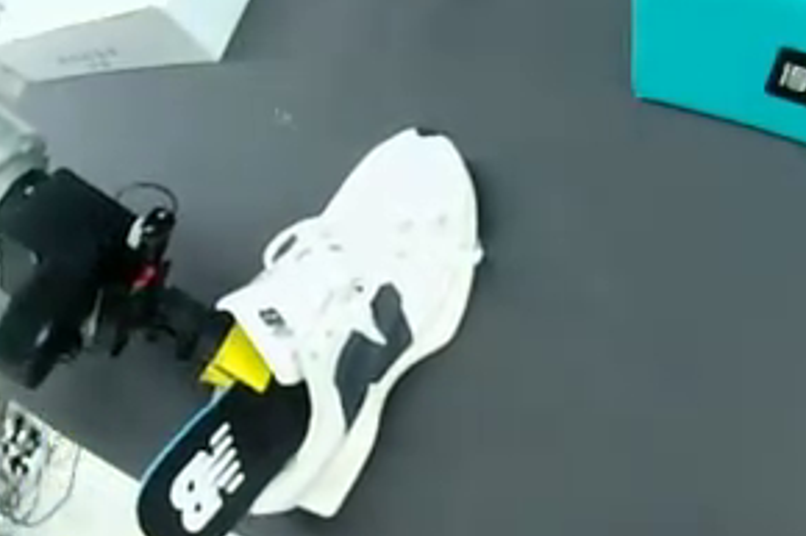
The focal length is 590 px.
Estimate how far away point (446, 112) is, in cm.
44.1
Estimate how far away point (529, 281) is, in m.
0.401
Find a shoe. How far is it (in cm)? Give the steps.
Pixel: (382, 254)
Opposite edges: (262, 267), (410, 366)
Size in the image = sqrt((410 - 262)^2 + (366 - 267)^2) = 178 px
Real size: about 11.4 cm
Depth = focal length * real size / size in the image = 590 * 11.4 / 178 = 37.8 cm
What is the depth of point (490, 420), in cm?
39.7
